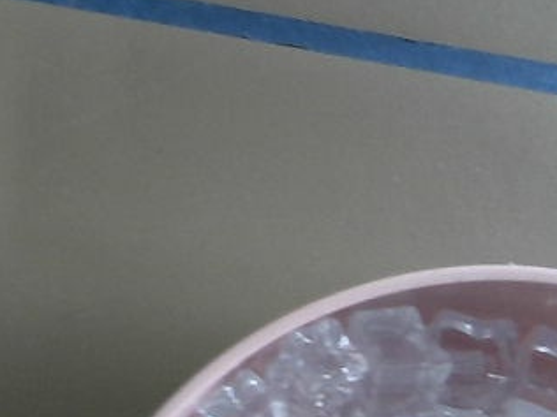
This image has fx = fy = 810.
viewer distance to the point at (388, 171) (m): 0.28
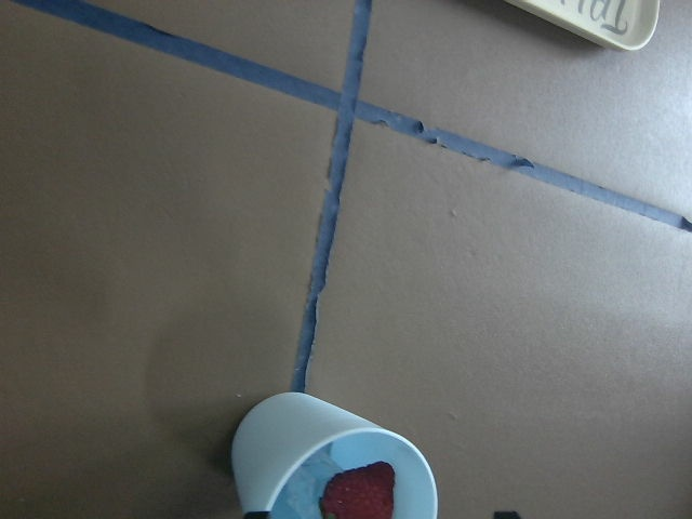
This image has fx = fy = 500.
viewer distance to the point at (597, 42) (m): 0.34
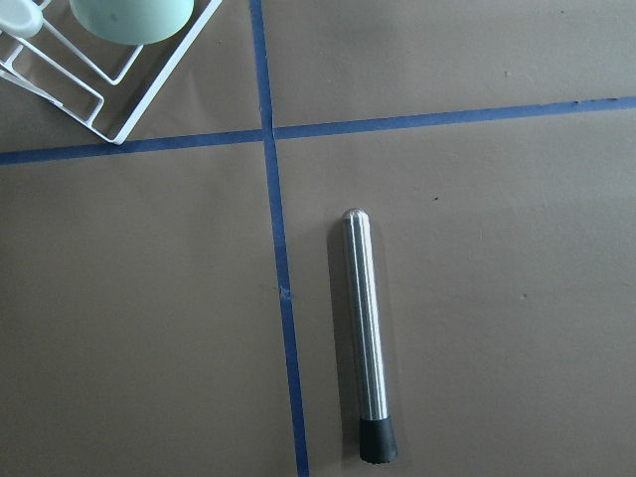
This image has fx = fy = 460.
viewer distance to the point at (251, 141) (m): 0.39
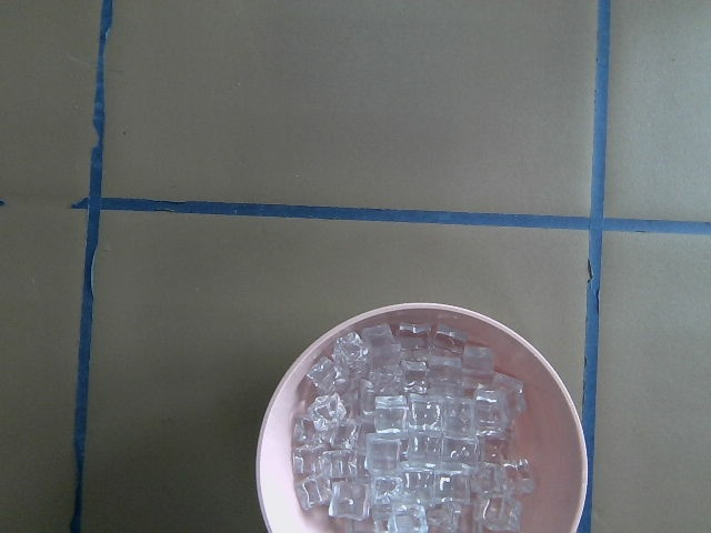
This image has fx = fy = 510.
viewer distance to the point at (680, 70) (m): 0.41
